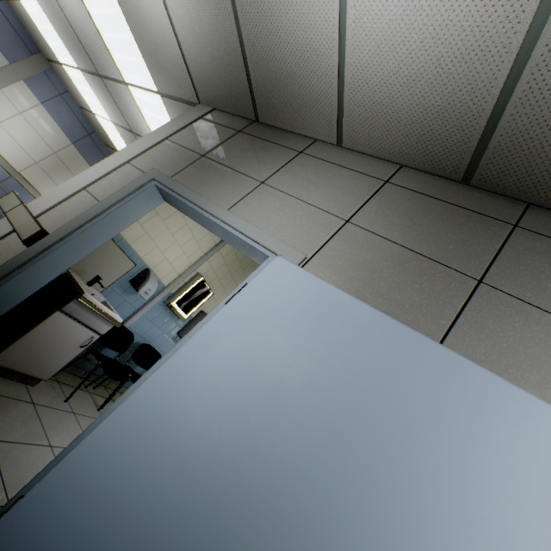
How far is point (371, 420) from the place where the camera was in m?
1.01

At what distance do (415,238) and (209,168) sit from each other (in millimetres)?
1829

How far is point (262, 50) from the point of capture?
223cm

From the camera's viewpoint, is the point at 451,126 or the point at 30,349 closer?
the point at 451,126

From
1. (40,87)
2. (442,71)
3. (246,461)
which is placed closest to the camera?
(246,461)

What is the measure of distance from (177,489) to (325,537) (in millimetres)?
536

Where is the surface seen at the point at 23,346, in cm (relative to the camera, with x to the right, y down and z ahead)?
(-223, 63, 244)

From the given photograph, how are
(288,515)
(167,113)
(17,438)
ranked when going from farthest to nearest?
(167,113), (17,438), (288,515)

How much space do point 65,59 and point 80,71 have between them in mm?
471

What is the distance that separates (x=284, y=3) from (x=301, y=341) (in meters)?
2.22

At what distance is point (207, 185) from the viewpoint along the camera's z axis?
92.6 inches

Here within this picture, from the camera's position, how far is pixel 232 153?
2586 mm

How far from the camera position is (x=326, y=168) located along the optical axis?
87.4 inches

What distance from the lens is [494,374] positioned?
101cm

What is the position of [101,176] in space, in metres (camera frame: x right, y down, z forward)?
(-1.70, -0.96, 2.69)

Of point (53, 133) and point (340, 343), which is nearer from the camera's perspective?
point (340, 343)

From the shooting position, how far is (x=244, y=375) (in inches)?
48.1

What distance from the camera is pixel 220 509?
3.10 ft

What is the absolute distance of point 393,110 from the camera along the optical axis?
6.06ft

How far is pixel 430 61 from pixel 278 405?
1.96m

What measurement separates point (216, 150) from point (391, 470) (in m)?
2.73

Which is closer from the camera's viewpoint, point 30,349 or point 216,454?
point 216,454

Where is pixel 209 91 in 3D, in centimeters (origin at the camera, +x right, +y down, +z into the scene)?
(-73, -203, 304)
